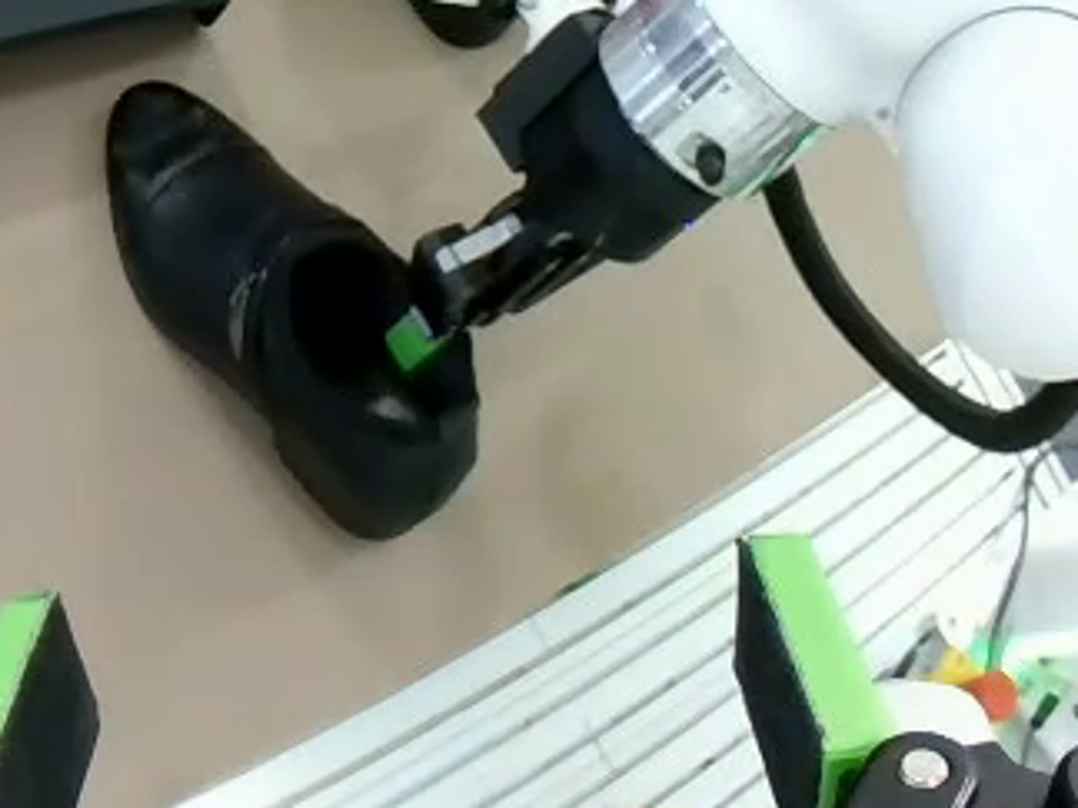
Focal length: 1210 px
which way would the black glossy shoe at (271, 300) have to go, left or right, to be in the middle of the frame horizontally?
(1) left (2) right
2
In terms of width, is the black glossy shoe at (271, 300) larger than 0.2 m?
(1) No (2) Yes
1
